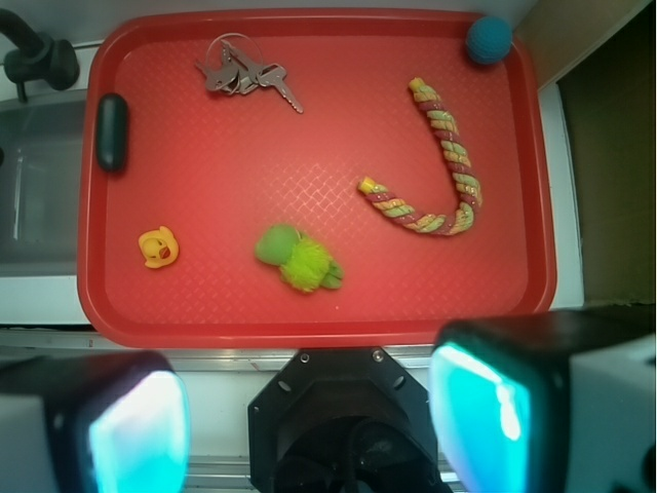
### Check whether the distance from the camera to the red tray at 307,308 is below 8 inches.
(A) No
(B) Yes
(A) No

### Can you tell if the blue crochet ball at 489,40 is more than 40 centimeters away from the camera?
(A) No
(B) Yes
(A) No

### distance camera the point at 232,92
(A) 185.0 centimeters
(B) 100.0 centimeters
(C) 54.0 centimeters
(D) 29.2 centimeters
(D) 29.2 centimeters

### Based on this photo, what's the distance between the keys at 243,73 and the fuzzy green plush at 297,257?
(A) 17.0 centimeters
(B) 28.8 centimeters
(A) 17.0 centimeters

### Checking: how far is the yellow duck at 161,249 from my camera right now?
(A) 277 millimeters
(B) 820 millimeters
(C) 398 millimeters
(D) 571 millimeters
(A) 277 millimeters

